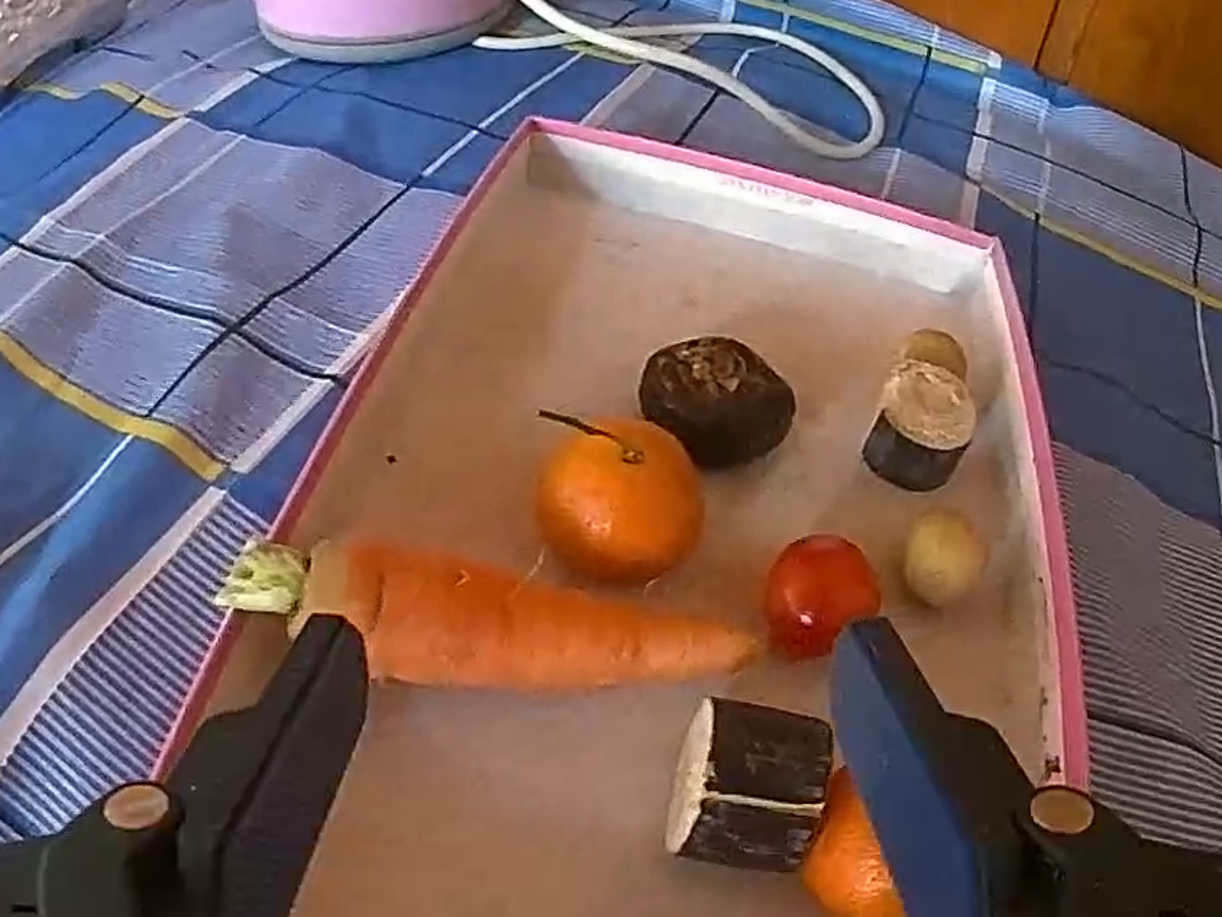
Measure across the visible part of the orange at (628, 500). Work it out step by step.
True size ~ 4.0 cm
Endpoints: (536, 495), (702, 505)
Size in the image = sqrt((702 - 536)**2 + (505 - 495)**2) = 166 px
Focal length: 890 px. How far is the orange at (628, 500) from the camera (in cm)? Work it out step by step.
Depth = focal length * true size / size in the image = 890 * 4.0 / 166 = 21.4 cm
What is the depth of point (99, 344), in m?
0.266
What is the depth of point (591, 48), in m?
0.447
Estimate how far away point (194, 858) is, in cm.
6.6
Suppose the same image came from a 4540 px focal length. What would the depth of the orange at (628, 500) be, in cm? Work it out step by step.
Depth = focal length * true size / size in the image = 4540 * 4.0 / 166 = 109.4 cm
